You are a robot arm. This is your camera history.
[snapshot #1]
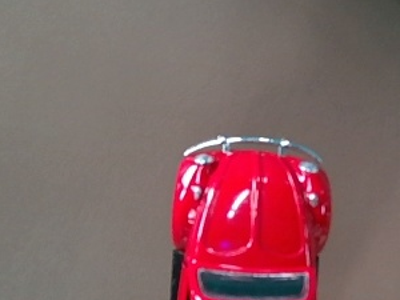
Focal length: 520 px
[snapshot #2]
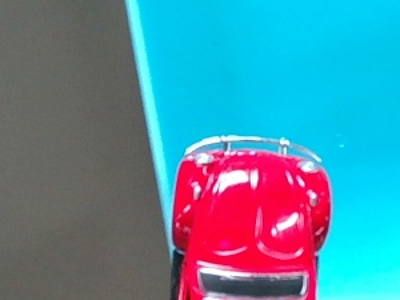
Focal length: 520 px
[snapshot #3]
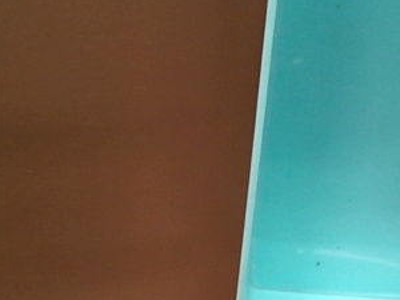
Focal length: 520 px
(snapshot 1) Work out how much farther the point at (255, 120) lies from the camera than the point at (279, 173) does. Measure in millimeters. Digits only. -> 91
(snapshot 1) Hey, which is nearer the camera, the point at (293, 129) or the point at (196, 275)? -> point at (196, 275)
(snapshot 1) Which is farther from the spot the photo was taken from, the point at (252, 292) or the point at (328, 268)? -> point at (328, 268)
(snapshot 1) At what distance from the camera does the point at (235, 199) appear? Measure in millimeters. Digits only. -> 134
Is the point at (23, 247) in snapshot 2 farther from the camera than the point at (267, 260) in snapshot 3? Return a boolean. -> false
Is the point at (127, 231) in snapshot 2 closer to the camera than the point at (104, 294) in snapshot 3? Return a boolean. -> true
